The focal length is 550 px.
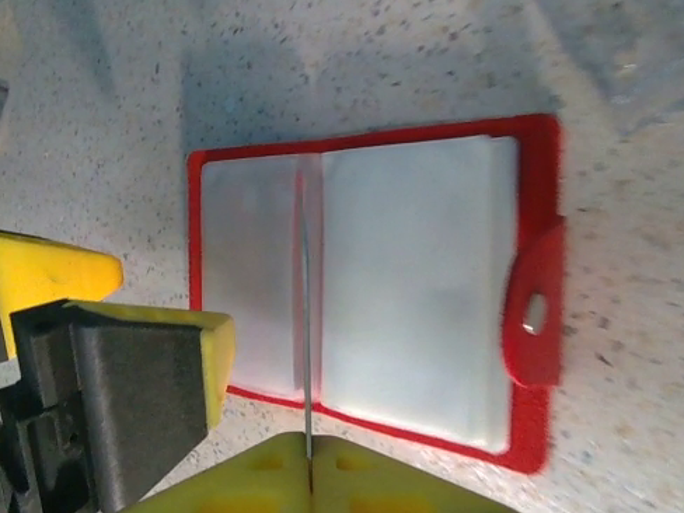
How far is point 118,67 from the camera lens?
306mm

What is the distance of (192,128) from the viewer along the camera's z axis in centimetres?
26.4

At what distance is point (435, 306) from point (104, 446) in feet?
0.35

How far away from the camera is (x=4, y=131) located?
16.19 inches

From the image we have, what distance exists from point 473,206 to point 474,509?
0.12 m

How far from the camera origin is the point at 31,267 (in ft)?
0.75

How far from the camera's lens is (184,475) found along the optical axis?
27.9cm

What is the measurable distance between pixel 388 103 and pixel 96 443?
0.470 feet

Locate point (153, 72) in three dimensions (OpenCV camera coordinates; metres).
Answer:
(-0.100, -0.098, 0.284)

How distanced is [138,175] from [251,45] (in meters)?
0.10

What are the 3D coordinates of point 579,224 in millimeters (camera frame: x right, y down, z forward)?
(66, -9, 158)

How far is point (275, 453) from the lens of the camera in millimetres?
82

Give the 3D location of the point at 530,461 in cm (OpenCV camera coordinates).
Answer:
(5.7, 6.2, 16.8)

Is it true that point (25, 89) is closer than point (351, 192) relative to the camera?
No

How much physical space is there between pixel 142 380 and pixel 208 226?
115 mm

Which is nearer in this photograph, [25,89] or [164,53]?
[164,53]

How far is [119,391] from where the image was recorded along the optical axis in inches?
5.53

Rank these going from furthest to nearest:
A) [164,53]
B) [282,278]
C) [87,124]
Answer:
[87,124]
[164,53]
[282,278]

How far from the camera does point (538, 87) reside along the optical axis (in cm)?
16.4

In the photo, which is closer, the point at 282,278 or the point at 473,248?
the point at 473,248

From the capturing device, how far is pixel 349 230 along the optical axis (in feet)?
0.65

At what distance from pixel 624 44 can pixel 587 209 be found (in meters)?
0.04

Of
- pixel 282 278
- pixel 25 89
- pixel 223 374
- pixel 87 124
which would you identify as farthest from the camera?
pixel 25 89
